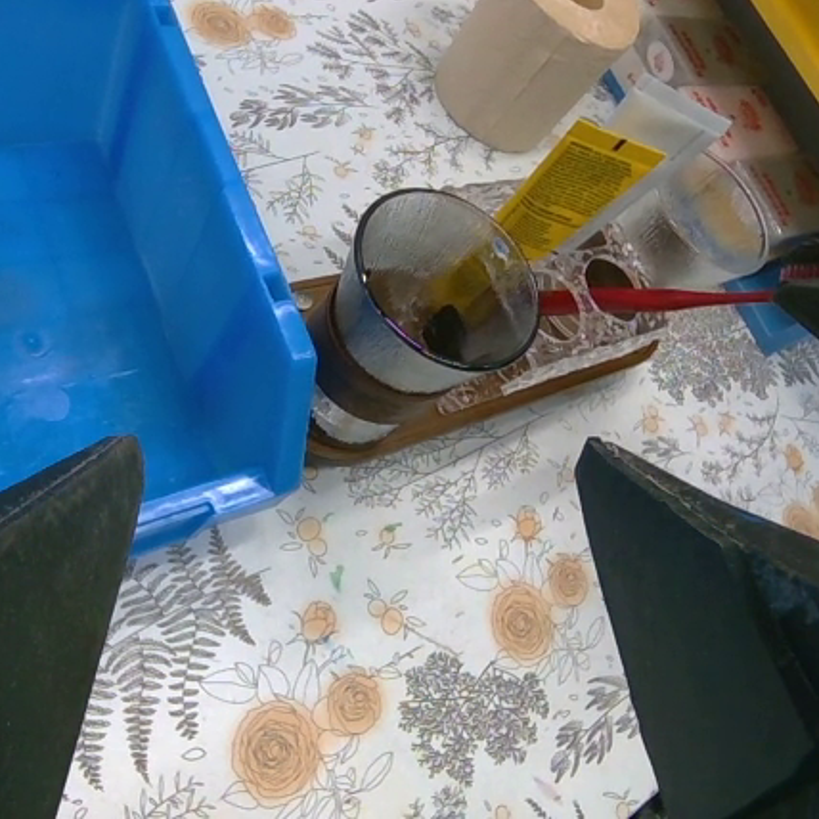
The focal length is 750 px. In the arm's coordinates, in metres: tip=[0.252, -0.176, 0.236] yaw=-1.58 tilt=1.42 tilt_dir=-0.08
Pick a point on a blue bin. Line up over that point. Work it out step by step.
Blue bin: pixel (35, 272)
Where the gripper would land: (141, 634)
Gap right in the picture ~ -0.077 m
Gap up in the picture ~ 0.159 m
Picture right, in the arm's axes = (cos(yaw), sin(yaw)) = (cos(-1.58), sin(-1.58)) = (-0.009, -1.000)
Picture up, in the arm's axes = (-sin(yaw), cos(yaw)) = (1.000, -0.009)
Move = gap right * picture right + gap up * picture up = -0.077 * (-0.009, -1.000) + 0.159 * (1.000, -0.009) = (0.160, 0.076) m
Target = tip + move = (0.252, -0.176) + (0.160, 0.076) = (0.412, -0.100) m
Length of the move = sqrt(0.160**2 + 0.076**2) = 0.177 m
Already lined up (within 0.02 m)? 0.177 >= 0.02, so no
